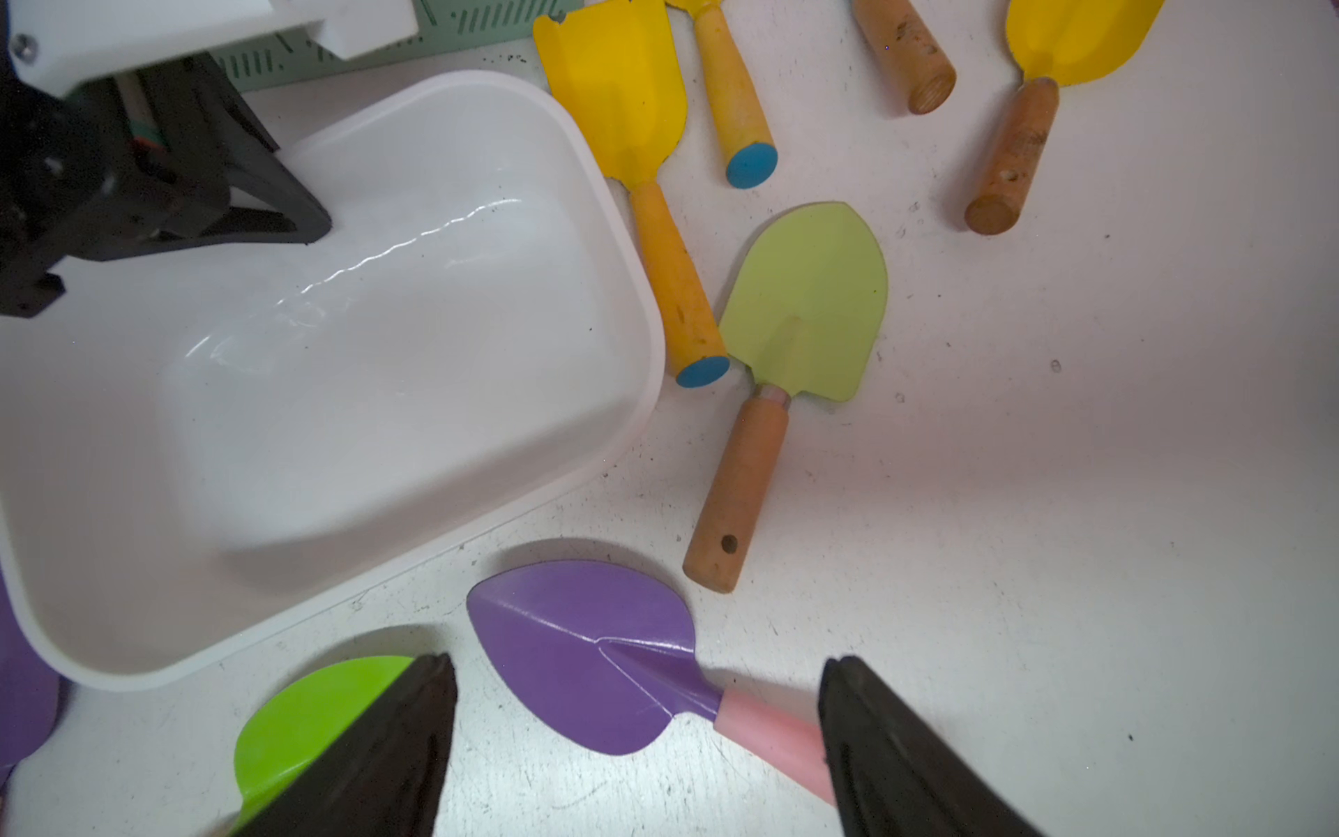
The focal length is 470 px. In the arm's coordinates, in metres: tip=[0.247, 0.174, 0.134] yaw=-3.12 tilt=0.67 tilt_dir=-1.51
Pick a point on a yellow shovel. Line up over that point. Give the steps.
Yellow shovel: at (624, 94)
Going straight down, the gripper lands at: (658, 594)
Gap right in the picture ≈ -0.020 m
Gap up in the picture ≈ 0.244 m
Picture right, in the arm's axes = (cos(yaw), sin(yaw)) = (cos(-3.12), sin(-3.12)) = (-1.000, -0.022)
Picture up, in the arm's axes = (-sin(yaw), cos(yaw)) = (0.022, -1.000)
Move = gap right * picture right + gap up * picture up = -0.020 * (-1.000, -0.022) + 0.244 * (0.022, -1.000) = (0.025, -0.244) m
Target = tip + move = (0.247, 0.174) + (0.025, -0.244) = (0.272, -0.070) m
Distance to move = sqrt(0.025^2 + (-0.244)^2) = 0.245 m
Lined up before the move (within 0.02 m)? 0.245 >= 0.02, so no
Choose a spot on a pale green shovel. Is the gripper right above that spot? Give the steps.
Pale green shovel: at (804, 305)
Going straight down, the gripper lands at: (658, 594)
Gap right in the picture ≈ 0.073 m
Gap up in the picture ≈ 0.131 m
Picture right, in the arm's axes = (cos(yaw), sin(yaw)) = (cos(-3.12), sin(-3.12)) = (-1.000, -0.022)
Picture up, in the arm's axes = (-sin(yaw), cos(yaw)) = (0.022, -1.000)
Move = gap right * picture right + gap up * picture up = 0.073 * (-1.000, -0.022) + 0.131 * (0.022, -1.000) = (-0.070, -0.133) m
Target = tip + move = (0.247, 0.174) + (-0.070, -0.133) = (0.177, 0.041) m
Distance to move = sqrt((-0.070)^2 + (-0.133)^2) = 0.150 m
Lined up (within 0.02 m)? 0.150 >= 0.02, so no
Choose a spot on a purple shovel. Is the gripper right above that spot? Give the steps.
Purple shovel: at (581, 652)
Going straight down, the gripper lands at: (658, 594)
Gap right in the picture ≈ -0.035 m
Gap up in the picture ≈ -0.023 m
Picture right, in the arm's axes = (cos(yaw), sin(yaw)) = (cos(-3.12), sin(-3.12)) = (-1.000, -0.022)
Picture up, in the arm's axes = (-sin(yaw), cos(yaw)) = (0.022, -1.000)
Move = gap right * picture right + gap up * picture up = -0.035 * (-1.000, -0.022) + (-0.023) * (0.022, -1.000) = (0.034, 0.024) m
Target = tip + move = (0.247, 0.174) + (0.034, 0.024) = (0.281, 0.198) m
Distance to move = sqrt(0.034^2 + 0.024^2) = 0.042 m
Lined up (within 0.02 m)? 0.042 >= 0.02, so no
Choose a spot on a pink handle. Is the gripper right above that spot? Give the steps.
Pink handle: at (767, 733)
Going straight down, the gripper lands at: (658, 594)
Gap right in the picture ≈ 0.046 m
Gap up in the picture ≈ -0.050 m
Picture right, in the arm's axes = (cos(yaw), sin(yaw)) = (cos(-3.12), sin(-3.12)) = (-1.000, -0.022)
Picture up, in the arm's axes = (-sin(yaw), cos(yaw)) = (0.022, -1.000)
Move = gap right * picture right + gap up * picture up = 0.046 * (-1.000, -0.022) + (-0.050) * (0.022, -1.000) = (-0.047, 0.049) m
Target = tip + move = (0.247, 0.174) + (-0.047, 0.049) = (0.200, 0.223) m
Distance to move = sqrt((-0.047)^2 + 0.049^2) = 0.068 m
Lined up (within 0.02 m)? 0.068 >= 0.02, so no
